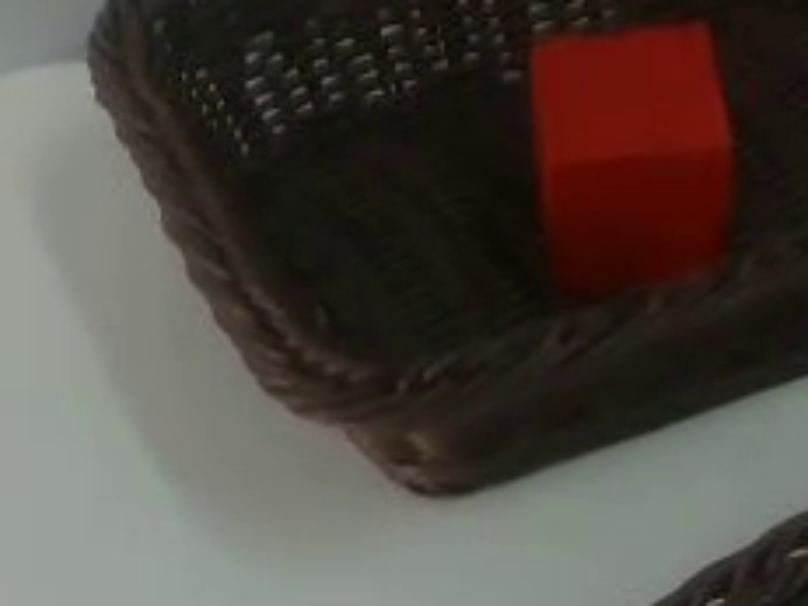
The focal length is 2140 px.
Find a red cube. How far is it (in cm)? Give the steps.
Location: (627, 152)
Edges: (538, 171), (732, 147)
Size in the image = √((732 - 538)² + (171 - 147)²) = 195 px
True size ≈ 5.1 cm
Distance from the camera = focal length · true size / size in the image = 2140 · 5.1 / 195 = 56.0 cm
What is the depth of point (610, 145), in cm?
55.9
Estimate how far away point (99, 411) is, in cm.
60.3
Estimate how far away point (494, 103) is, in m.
0.65
